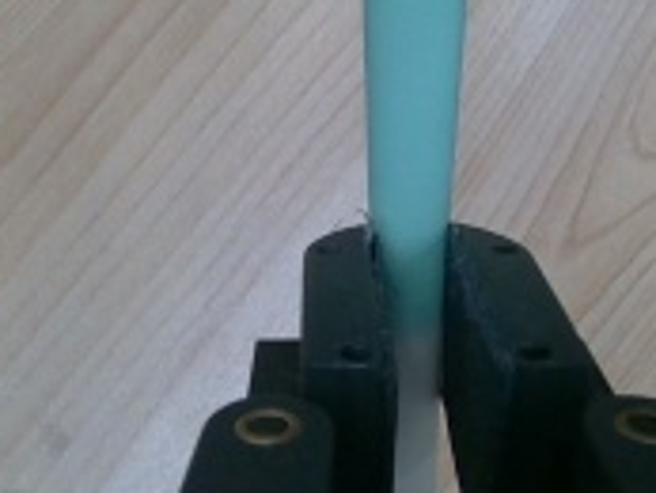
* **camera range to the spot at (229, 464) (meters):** 0.066
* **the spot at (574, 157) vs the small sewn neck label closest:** small sewn neck label not found
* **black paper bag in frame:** no
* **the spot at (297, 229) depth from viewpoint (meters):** 0.205
